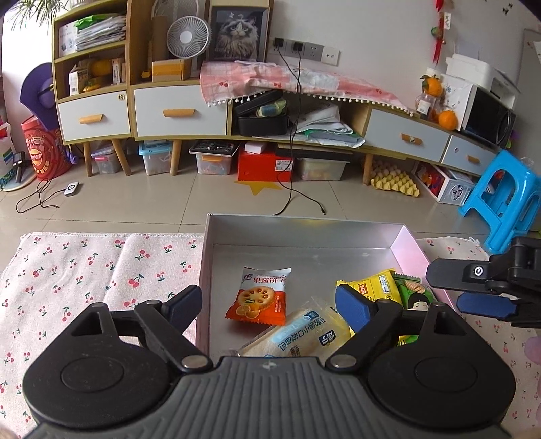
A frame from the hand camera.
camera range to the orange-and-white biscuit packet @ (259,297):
22.1 cm
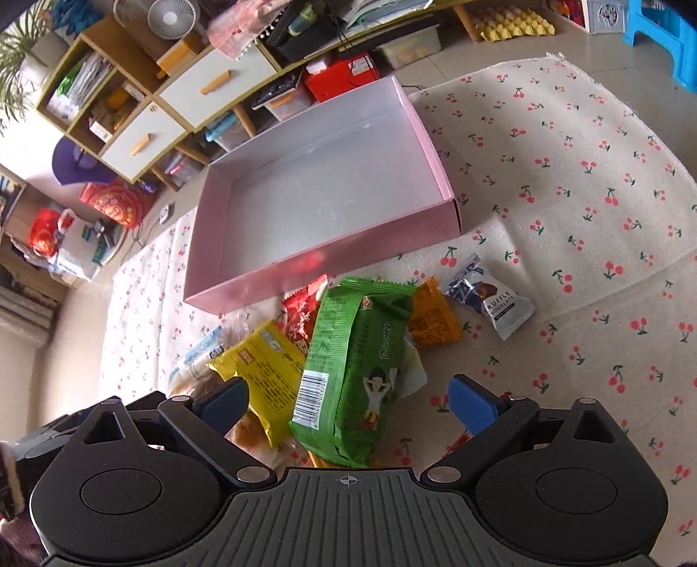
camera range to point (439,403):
20.3 cm
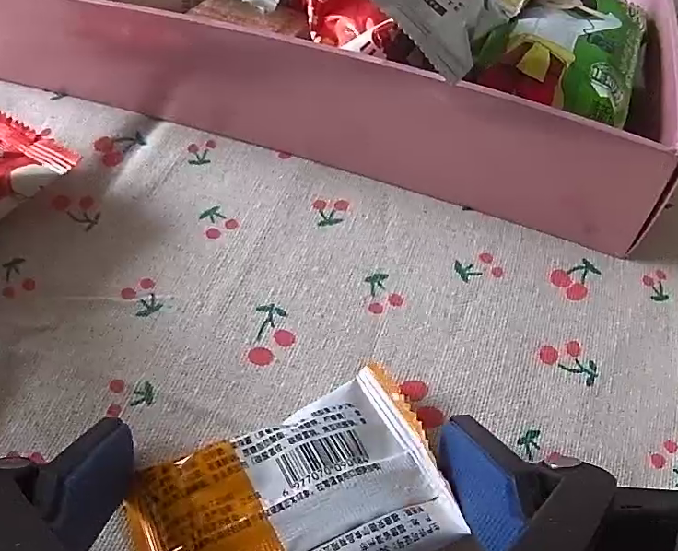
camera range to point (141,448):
15.6 cm
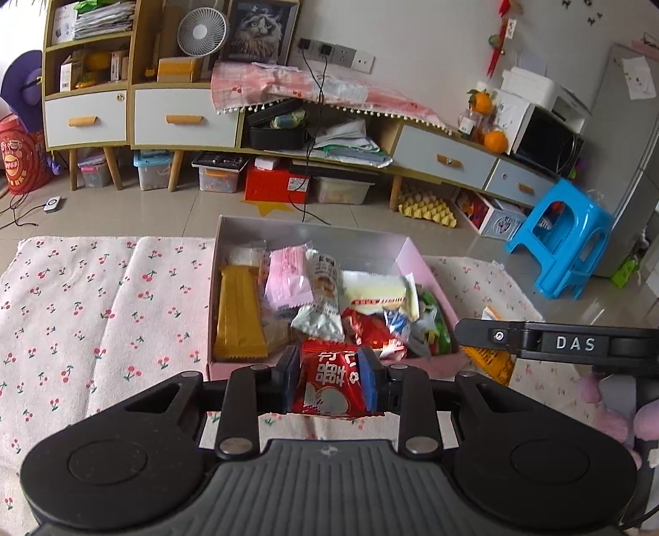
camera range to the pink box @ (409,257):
40.9 cm
